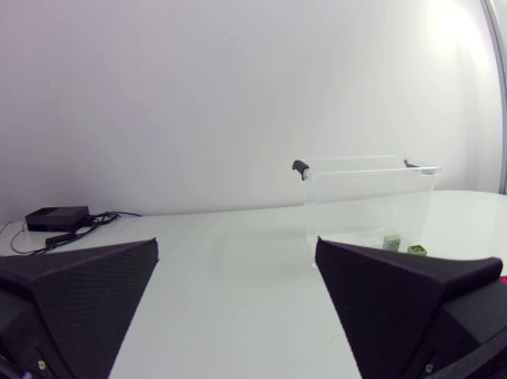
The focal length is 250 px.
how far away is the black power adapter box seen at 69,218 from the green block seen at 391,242 86.6 cm
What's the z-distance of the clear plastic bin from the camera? 38.9 cm
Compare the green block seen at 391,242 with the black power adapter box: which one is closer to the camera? the green block
